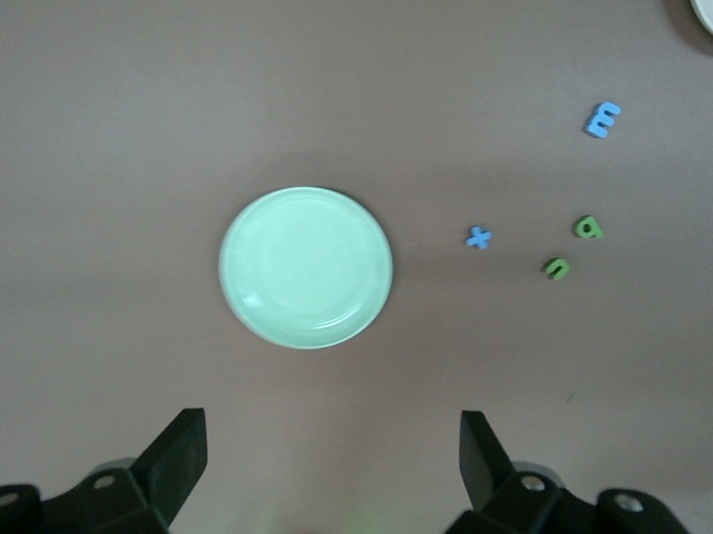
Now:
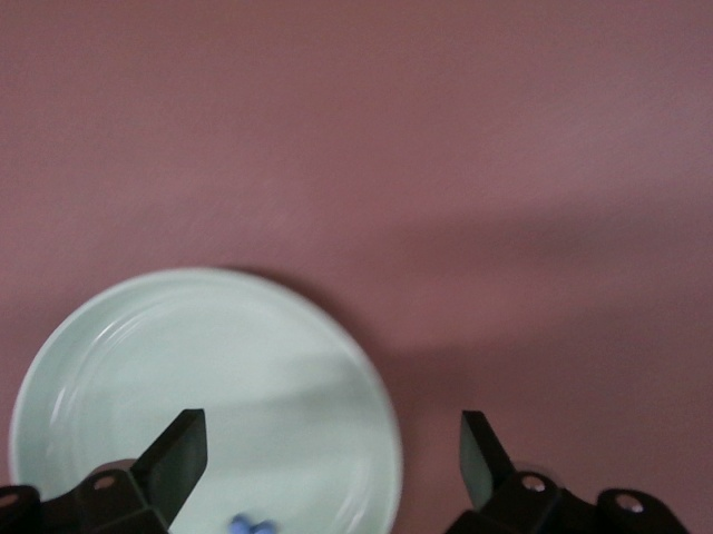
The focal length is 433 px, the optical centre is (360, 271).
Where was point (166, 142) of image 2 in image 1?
[305, 122]
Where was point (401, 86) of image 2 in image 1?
[417, 112]
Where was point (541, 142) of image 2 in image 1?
[474, 147]
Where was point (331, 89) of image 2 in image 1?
[385, 108]
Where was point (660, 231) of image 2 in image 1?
[518, 194]
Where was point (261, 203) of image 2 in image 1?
[345, 157]
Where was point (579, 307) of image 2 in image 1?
[479, 223]
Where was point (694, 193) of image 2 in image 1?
[535, 179]
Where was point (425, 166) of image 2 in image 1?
[422, 150]
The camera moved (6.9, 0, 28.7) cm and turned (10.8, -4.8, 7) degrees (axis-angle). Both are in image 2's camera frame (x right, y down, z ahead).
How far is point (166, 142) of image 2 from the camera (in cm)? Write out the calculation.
Same point in image 1: (305, 122)
Lens distortion: small
With the camera's turn undone = (305, 122) rotated by (-10.8, 4.8, -7) degrees = (331, 215)
Parallax in x = 331 - 166 = 165 px
Pixels from centre = 331 - 360 = -29 px
Depth = (focal length * move right - pixels from centre * move ahead) / parallax = (433 * 6.9 - (-29) * 28.7) / 165 = (2987.7 - (-832.3)) / 165 = 3820 / 165 = 23.2 cm
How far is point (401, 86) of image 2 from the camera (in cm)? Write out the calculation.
Same point in image 1: (417, 112)
Lens distortion: small
With the camera's turn undone = (417, 112) rotated by (-10.8, 4.8, -7) degrees = (436, 190)
Parallax in y = 190 - 86 = 104 px
Pixels from centre = 190 - 271 = -81 px
Depth = (focal length * move down - pixels from centre * move ahead) / parallax = (433 * 0 - (-81) * 28.7) / 104 = (0 - (-2324.7)) / 104 = 2324.7 / 104 = 22.4 cm
